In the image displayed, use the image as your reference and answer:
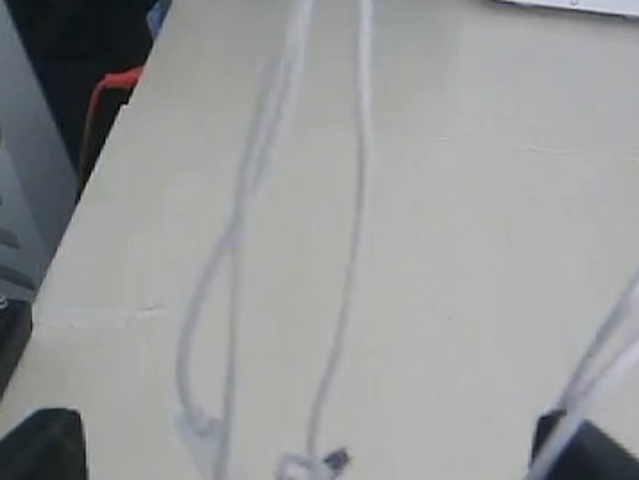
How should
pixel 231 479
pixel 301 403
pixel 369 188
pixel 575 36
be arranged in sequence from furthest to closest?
pixel 575 36, pixel 369 188, pixel 301 403, pixel 231 479

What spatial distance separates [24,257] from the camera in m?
1.347

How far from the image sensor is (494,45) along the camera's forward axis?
105.7 cm

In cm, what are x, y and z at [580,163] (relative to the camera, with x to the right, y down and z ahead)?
(24.3, -7.1, 82.5)

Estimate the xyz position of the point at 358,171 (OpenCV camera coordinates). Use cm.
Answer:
(3.4, -5.9, 75.9)

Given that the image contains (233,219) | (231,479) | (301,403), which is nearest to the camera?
(231,479)

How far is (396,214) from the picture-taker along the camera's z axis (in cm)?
71.3

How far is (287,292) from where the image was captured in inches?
24.00

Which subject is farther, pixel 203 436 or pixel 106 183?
pixel 106 183

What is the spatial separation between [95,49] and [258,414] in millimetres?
881

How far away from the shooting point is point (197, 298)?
58.7 cm

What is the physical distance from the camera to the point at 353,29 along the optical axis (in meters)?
1.020

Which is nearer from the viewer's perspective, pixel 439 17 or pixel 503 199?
pixel 503 199

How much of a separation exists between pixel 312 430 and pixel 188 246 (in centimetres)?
19.6

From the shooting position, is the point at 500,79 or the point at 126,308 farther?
the point at 500,79

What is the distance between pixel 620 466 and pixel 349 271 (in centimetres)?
53.5

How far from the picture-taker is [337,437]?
50.5 centimetres

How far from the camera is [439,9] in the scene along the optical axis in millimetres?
1138

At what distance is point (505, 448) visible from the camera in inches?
20.24

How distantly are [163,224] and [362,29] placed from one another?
43.5 cm

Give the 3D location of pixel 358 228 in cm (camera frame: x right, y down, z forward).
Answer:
(3.1, -0.9, 68.4)

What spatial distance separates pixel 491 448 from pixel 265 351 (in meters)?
0.148

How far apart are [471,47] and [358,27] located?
0.456 feet
